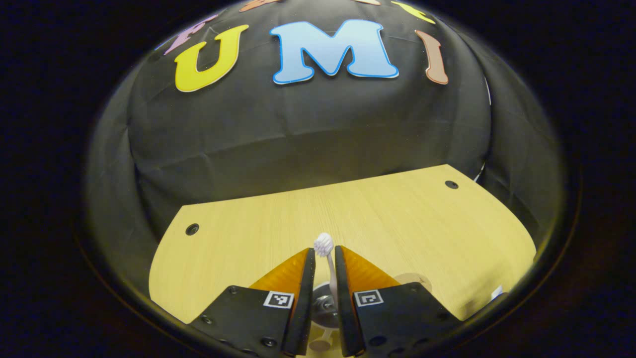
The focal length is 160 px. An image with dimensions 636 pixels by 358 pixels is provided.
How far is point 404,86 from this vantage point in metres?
0.387

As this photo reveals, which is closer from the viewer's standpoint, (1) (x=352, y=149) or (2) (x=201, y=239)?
(2) (x=201, y=239)

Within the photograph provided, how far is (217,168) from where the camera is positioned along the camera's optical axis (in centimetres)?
47.4

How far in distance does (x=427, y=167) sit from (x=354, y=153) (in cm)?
36.2

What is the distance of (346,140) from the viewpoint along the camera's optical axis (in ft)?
1.569

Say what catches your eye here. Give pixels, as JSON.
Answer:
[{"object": "toothbrush", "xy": [324, 244]}]

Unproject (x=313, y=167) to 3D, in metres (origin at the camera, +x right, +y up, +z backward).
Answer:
(-0.015, 0.055, -0.507)

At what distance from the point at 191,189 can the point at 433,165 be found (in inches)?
40.10

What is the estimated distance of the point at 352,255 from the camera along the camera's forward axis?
116 millimetres

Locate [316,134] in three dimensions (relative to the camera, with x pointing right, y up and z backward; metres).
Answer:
(-0.006, 0.168, -0.460)

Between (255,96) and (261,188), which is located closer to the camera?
(255,96)

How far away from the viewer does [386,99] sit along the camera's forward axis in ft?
1.383

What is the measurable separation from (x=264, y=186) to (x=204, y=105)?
38.7cm

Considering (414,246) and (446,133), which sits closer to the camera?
(414,246)

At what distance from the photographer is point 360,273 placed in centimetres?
8.8

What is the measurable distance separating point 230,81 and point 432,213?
2.386 feet

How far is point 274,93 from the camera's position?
0.383 meters

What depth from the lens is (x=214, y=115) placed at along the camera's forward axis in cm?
38.7
